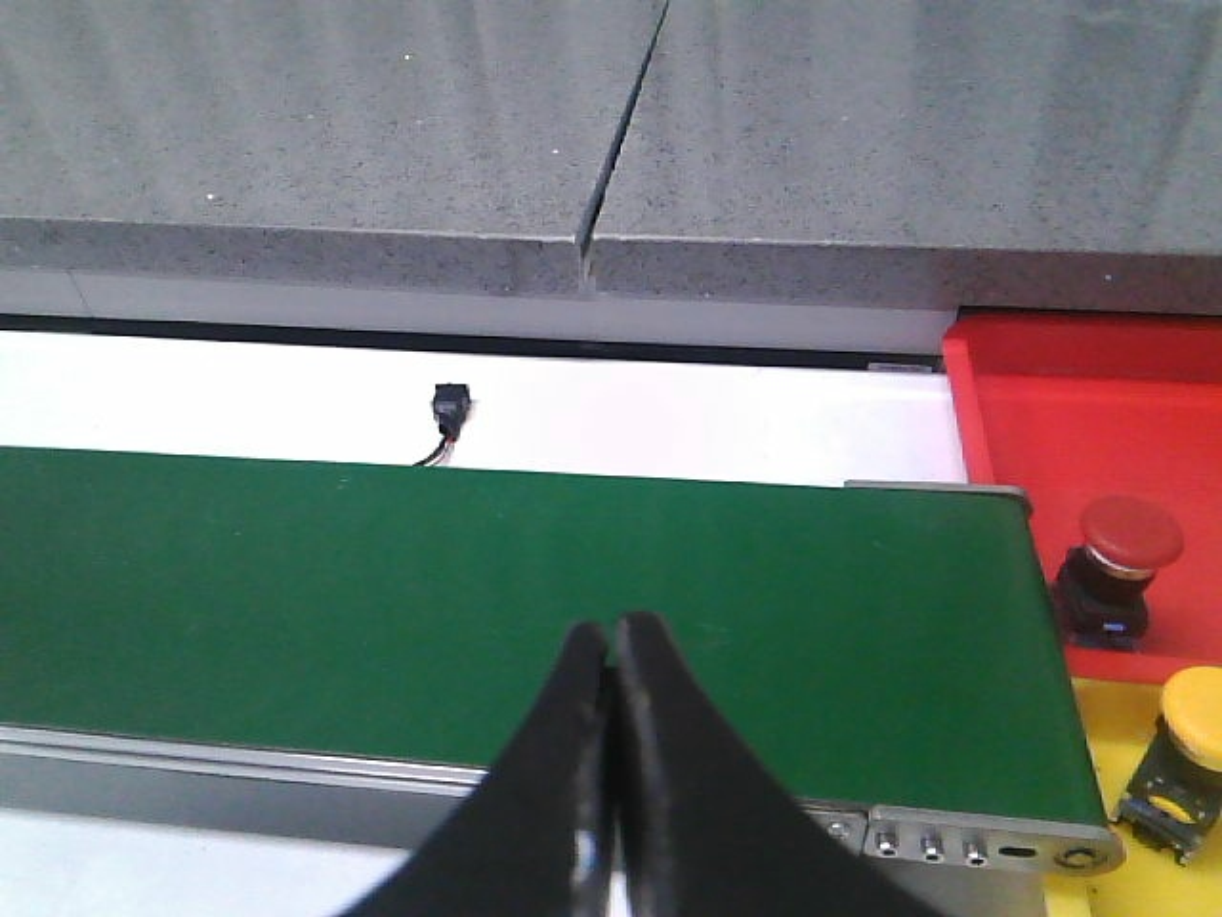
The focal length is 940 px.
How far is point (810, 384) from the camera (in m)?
0.58
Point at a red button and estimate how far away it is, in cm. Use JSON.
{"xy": [1135, 533], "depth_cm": 38.2}
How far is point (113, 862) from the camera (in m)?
0.39
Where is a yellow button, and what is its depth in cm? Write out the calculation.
Position in the image: (1194, 688)
Opposite edges: (1191, 669), (1191, 759)
Size in the image = 759 - 669 = 90 px
True size ~ 3.2 cm
Depth = focal length * true size / size in the image = 940 * 3.2 / 90 = 33.4 cm
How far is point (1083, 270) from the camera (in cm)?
51.3
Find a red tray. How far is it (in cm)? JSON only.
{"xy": [1079, 409], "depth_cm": 55.0}
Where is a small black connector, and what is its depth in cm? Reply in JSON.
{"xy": [451, 400], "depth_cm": 57.4}
